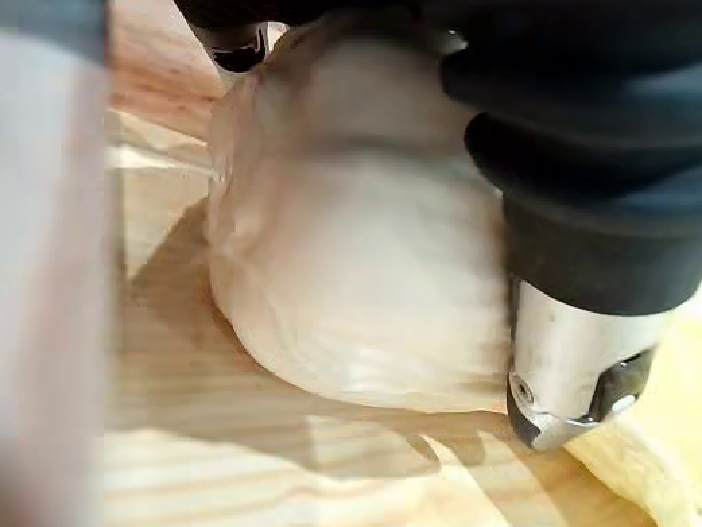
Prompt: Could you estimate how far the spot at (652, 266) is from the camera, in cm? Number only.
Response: 6.7

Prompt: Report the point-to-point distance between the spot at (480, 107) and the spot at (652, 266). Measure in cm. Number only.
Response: 4.0

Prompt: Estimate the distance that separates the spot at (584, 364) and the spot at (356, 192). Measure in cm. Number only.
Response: 5.7

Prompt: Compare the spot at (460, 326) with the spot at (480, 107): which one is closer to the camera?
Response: spot at (480, 107)

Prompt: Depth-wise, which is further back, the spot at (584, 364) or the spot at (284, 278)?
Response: spot at (284, 278)

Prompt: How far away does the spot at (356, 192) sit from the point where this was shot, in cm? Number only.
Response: 9.1

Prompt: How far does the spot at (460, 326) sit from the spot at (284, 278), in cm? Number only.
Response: 4.2

